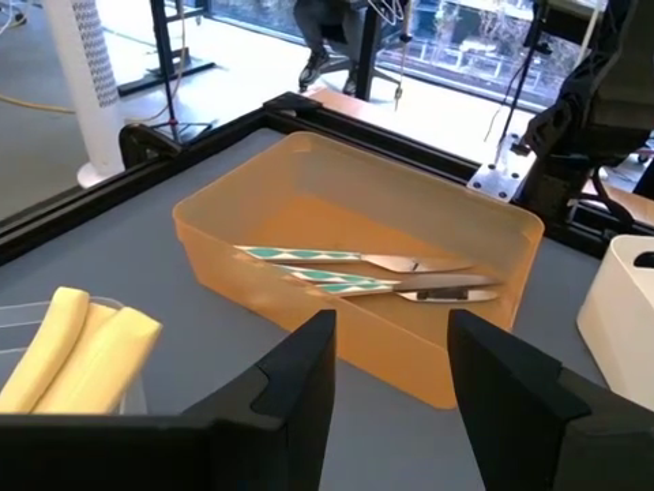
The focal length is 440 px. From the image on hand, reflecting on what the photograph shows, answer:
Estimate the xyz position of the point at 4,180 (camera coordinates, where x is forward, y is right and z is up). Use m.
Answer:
(1.865, -1.318, 0.265)

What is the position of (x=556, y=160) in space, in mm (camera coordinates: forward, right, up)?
(420, 225, 83)

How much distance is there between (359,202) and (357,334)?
0.194 meters

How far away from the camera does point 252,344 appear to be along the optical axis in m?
0.326

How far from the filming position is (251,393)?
0.065 meters

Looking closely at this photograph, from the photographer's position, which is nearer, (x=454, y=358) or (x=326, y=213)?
(x=454, y=358)

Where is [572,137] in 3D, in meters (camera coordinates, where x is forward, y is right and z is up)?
(0.386, 0.223, 0.098)

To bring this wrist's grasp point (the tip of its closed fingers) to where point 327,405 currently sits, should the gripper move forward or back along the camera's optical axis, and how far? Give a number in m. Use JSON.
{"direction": "back", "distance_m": 0.021}

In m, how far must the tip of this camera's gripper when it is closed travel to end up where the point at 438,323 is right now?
0.260

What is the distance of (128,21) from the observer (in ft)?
10.576

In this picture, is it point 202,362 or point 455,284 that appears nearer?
point 202,362

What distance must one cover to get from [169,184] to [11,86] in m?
2.710

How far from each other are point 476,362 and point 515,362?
0.012m

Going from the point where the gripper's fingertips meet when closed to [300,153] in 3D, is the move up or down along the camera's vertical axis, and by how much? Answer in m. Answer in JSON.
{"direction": "up", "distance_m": 0.113}

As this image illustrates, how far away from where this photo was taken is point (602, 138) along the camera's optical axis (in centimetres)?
37.6

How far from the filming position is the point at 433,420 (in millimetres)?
289

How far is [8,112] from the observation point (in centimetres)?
229.4

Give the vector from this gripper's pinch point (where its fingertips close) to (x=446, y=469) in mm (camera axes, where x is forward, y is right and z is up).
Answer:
(156, 57, -118)

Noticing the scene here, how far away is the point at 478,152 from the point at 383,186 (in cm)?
20.8

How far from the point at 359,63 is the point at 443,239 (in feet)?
6.468

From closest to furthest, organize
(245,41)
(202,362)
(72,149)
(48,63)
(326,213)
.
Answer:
(202,362)
(326,213)
(72,149)
(48,63)
(245,41)

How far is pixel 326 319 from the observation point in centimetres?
9.8

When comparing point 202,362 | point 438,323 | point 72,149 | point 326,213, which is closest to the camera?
point 202,362

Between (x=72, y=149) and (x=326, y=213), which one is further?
(x=72, y=149)

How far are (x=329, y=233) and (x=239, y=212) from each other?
0.089m

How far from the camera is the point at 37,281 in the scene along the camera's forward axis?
1.166 ft

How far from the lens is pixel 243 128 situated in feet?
1.840
